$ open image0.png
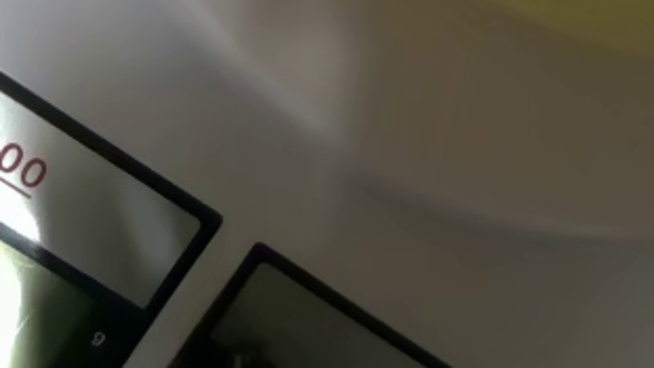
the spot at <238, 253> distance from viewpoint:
9.1 cm
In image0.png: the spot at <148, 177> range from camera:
8.7 cm
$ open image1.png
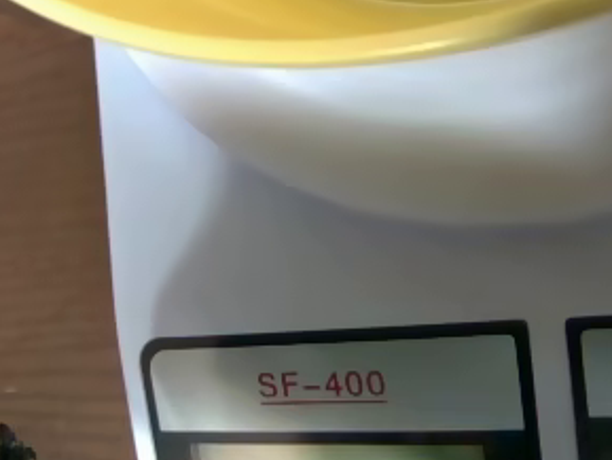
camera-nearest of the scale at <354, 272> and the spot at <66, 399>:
the scale at <354, 272>
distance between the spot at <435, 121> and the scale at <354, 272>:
2.8 cm
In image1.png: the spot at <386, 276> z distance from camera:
10.7 cm
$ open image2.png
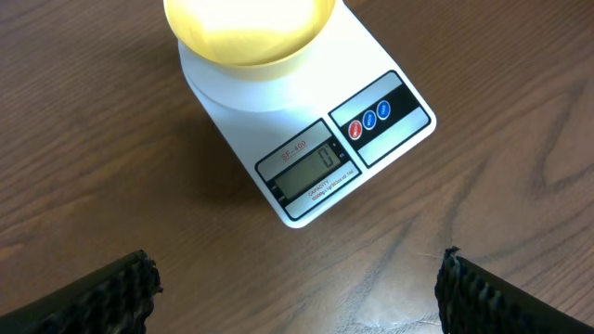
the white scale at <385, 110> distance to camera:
24.4 cm
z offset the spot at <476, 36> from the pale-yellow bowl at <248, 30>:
3.6 cm
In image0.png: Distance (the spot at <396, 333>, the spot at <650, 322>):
3.7 cm
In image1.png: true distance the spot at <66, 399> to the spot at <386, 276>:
9.0 cm
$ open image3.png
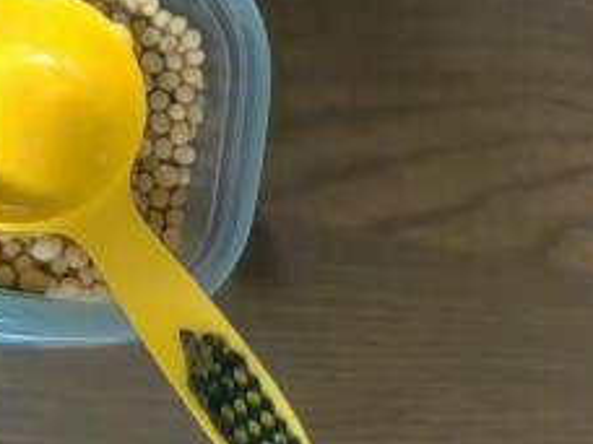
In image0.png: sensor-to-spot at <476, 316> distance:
9.9 cm
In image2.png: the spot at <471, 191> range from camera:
24.8 cm
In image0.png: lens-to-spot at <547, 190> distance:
9.0 cm
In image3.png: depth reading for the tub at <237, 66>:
24.0 cm
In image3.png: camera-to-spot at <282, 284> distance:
30.8 cm
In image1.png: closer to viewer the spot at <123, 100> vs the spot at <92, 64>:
the spot at <123, 100>
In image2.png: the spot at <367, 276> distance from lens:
23.9 cm
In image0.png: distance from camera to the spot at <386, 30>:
8.3 cm
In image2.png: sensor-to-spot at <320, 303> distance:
23.7 cm
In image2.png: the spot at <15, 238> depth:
25.8 cm
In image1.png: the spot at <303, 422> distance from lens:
11.5 cm
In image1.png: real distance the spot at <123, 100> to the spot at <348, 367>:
6.2 cm
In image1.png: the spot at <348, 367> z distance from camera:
11.1 cm
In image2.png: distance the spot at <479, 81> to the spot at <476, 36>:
4.4 cm
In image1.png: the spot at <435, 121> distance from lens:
9.4 cm
